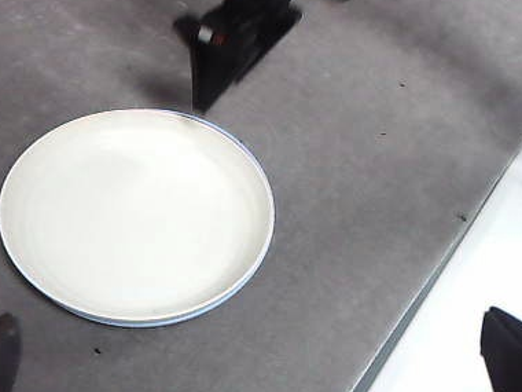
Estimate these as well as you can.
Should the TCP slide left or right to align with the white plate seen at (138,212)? left
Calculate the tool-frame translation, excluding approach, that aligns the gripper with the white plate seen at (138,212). 9.4 cm left, 13.1 cm down
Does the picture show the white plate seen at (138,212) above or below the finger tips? above
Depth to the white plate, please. 50.2 cm
